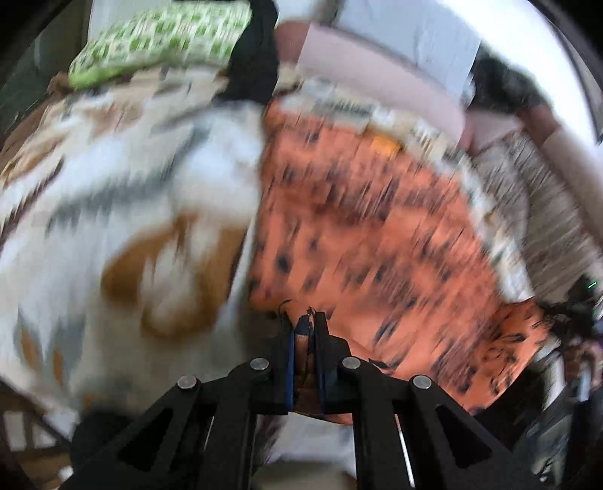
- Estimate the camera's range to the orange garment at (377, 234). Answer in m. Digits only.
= 0.274
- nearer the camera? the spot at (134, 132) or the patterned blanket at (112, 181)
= patterned blanket at (112, 181)
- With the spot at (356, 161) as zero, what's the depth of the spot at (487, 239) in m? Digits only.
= 0.126
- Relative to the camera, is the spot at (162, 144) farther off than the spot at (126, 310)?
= yes
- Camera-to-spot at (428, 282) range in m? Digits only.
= 0.267
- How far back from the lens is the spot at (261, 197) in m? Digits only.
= 0.247
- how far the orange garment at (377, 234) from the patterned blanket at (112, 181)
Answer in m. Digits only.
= 0.316
